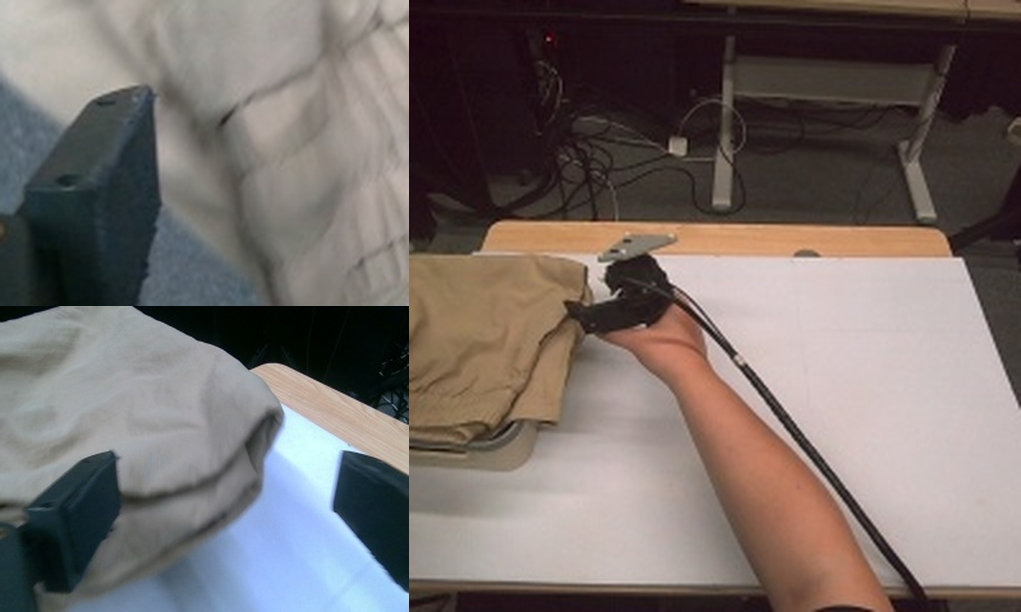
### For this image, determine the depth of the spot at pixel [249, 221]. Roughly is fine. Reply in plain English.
From where the picture was taken, the spot at pixel [249, 221] is about 23 cm away.

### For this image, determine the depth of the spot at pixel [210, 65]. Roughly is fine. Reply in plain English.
From where the picture was taken, the spot at pixel [210, 65] is about 23 cm away.

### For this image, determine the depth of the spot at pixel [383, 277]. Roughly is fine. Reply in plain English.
From where the picture was taken, the spot at pixel [383, 277] is about 22 cm away.

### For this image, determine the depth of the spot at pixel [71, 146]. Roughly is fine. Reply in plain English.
From where the picture was taken, the spot at pixel [71, 146] is about 9 cm away.

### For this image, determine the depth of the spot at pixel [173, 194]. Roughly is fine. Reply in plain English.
From where the picture was taken, the spot at pixel [173, 194] is about 24 cm away.

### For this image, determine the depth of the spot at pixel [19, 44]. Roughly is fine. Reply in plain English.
From where the picture was taken, the spot at pixel [19, 44] is about 25 cm away.

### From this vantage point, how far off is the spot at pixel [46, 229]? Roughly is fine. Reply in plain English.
The distance from the camera to the spot at pixel [46, 229] comes out to 8 cm.

